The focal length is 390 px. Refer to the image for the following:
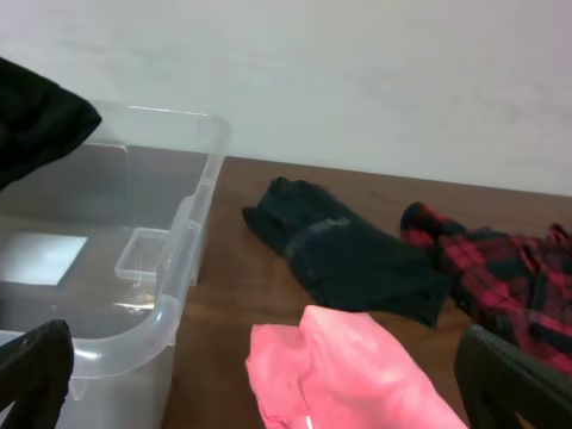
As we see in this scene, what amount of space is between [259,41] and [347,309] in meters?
0.39

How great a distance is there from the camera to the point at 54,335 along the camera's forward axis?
85mm

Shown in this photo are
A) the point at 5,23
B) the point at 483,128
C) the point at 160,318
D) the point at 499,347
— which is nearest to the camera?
the point at 499,347

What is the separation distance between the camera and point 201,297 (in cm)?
34.0

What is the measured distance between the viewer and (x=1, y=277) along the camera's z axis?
31.4 cm

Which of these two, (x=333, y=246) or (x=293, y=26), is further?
(x=293, y=26)

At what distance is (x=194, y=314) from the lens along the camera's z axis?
0.32 metres

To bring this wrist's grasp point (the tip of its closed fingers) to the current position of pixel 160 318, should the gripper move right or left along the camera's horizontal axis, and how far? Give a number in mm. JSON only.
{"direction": "left", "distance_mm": 45}

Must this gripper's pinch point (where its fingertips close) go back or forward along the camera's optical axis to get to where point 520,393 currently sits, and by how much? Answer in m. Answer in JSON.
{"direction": "back", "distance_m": 0.019}

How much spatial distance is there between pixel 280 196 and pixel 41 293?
254 millimetres

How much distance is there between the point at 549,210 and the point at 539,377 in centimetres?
63.1

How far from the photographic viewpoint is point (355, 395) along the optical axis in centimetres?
24.2

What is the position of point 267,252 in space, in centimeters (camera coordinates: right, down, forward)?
(-2.0, 4.0, 40.9)

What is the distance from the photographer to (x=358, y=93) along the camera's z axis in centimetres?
57.7

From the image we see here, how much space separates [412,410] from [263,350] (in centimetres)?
9.7

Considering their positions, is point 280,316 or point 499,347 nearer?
point 499,347

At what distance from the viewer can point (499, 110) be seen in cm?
59.7

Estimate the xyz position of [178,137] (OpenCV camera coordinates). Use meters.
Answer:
(-0.102, -0.072, 0.357)

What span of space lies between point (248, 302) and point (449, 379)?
0.559 ft

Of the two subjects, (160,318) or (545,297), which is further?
(545,297)

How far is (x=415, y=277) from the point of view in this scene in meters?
0.36

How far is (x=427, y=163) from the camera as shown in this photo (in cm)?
63.3

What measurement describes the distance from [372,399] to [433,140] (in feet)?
1.55

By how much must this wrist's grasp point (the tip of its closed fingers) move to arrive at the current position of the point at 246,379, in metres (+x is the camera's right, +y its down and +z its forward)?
(-0.023, 0.083, 0.180)

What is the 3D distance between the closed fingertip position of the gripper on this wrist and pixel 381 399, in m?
0.18

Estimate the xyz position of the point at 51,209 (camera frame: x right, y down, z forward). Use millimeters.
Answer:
(-249, -6, 394)

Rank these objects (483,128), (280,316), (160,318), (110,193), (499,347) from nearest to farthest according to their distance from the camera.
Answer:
(499,347) < (160,318) < (280,316) < (110,193) < (483,128)
